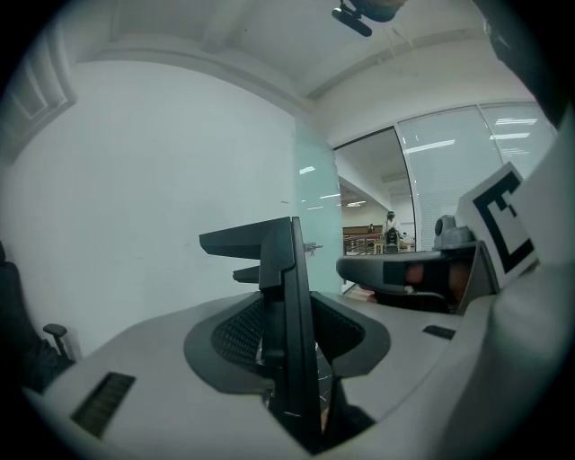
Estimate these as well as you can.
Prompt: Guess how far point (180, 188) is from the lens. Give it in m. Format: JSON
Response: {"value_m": 0.661}

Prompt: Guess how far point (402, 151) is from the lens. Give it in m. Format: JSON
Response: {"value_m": 1.150}

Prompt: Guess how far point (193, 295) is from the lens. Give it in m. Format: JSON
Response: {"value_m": 0.676}

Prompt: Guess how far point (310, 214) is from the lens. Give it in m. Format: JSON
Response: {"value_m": 1.369}

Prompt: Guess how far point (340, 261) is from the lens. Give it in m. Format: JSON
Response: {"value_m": 0.152}

